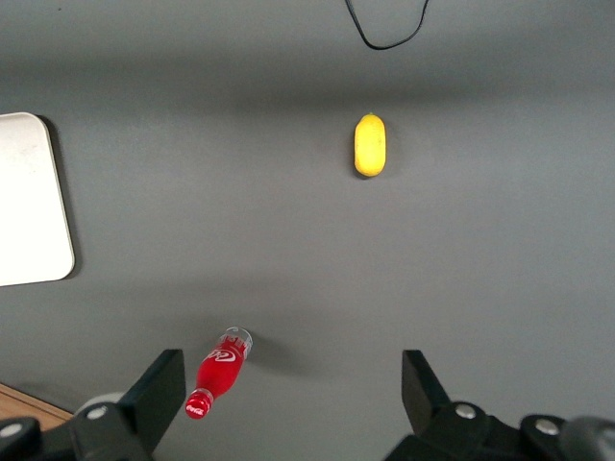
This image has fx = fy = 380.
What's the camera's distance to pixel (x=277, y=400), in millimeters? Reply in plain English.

The camera sees pixel (x=277, y=400) at a depth of 621 millimeters.

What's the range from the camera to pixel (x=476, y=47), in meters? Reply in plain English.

From the viewpoint of this photo, pixel (x=476, y=47) is 0.536 meters away.

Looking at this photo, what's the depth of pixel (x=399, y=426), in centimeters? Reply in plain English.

Pixel (x=399, y=426) lies at roughly 64.2 centimeters from the camera.

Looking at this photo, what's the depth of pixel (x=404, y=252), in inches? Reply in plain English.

Pixel (x=404, y=252) is at a depth of 22.8 inches.

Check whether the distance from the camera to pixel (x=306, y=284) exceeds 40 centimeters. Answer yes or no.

Yes.

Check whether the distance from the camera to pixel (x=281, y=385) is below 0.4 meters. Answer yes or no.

No.

